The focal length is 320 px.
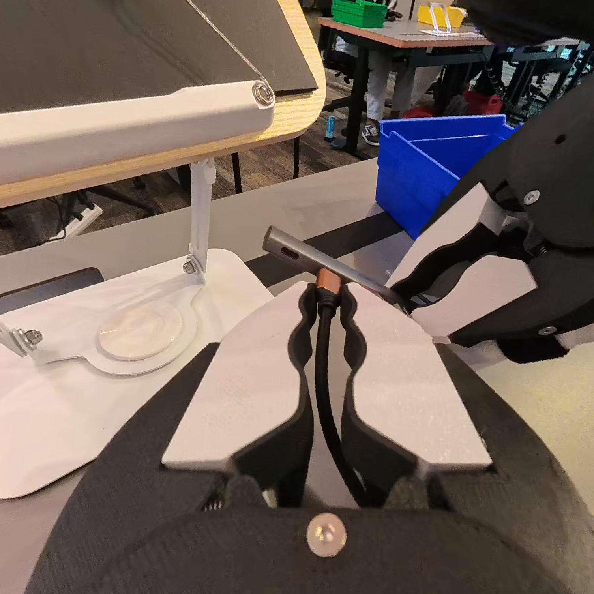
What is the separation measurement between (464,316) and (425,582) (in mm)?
108

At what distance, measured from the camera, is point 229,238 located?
0.388 m

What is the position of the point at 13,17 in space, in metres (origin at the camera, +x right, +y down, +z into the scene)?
(-0.111, -0.110, 0.145)

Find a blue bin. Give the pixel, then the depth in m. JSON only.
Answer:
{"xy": [421, 165], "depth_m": 0.337}

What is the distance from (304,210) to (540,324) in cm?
36.8

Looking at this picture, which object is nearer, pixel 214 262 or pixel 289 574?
pixel 289 574

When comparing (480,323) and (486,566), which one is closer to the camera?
(486,566)

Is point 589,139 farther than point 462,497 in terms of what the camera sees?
Yes

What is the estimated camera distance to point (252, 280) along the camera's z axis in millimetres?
333

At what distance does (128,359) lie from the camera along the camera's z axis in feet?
0.841

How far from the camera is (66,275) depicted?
33.9 centimetres

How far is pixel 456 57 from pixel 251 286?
2567 mm

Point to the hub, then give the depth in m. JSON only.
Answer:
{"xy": [302, 257], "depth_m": 0.149}

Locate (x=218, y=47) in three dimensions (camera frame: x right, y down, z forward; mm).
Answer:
(-42, -136, 187)

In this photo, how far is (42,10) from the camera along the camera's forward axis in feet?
0.493

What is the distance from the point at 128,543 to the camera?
5.2 cm

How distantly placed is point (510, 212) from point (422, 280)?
0.051 meters

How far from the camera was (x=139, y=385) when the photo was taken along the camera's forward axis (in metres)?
0.247

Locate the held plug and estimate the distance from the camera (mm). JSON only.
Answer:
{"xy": [327, 282], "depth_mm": 134}

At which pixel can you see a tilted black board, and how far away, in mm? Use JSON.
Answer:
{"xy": [73, 38], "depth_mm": 154}

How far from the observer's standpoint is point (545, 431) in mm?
221
